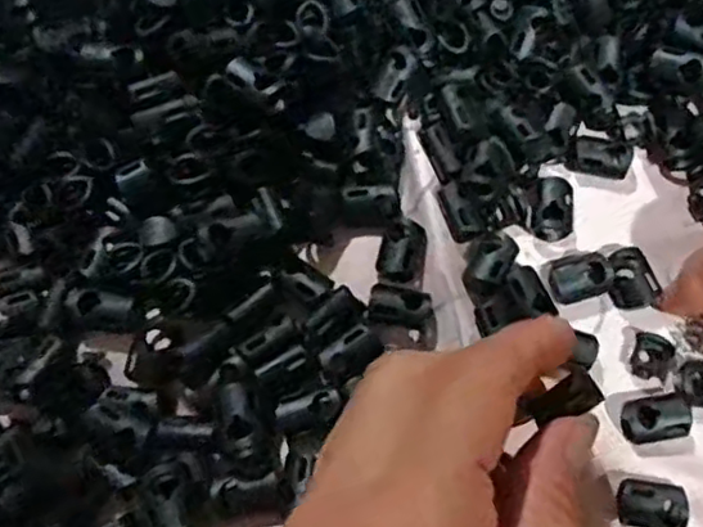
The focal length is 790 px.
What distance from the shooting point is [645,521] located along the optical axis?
0.23 metres

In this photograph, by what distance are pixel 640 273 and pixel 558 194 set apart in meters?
0.04

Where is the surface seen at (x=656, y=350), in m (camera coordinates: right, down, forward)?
(0.099, 0.028, 0.246)

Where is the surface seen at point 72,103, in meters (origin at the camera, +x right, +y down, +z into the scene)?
(-0.093, -0.054, 0.279)

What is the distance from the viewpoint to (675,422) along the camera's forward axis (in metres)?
0.23

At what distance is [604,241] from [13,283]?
194 millimetres

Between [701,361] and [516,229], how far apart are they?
74 millimetres

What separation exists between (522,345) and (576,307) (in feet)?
0.24

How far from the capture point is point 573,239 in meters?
0.26

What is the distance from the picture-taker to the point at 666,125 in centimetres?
27.0

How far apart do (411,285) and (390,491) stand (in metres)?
0.11

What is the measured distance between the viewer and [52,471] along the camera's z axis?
248 millimetres

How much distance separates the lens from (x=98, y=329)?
0.851 feet

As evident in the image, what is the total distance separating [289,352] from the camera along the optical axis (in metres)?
0.25

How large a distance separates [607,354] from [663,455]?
0.04 m

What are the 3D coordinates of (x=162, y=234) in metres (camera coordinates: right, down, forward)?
(-0.060, -0.009, 0.264)

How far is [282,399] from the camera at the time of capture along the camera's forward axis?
0.25m

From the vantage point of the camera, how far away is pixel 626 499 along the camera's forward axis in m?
0.23
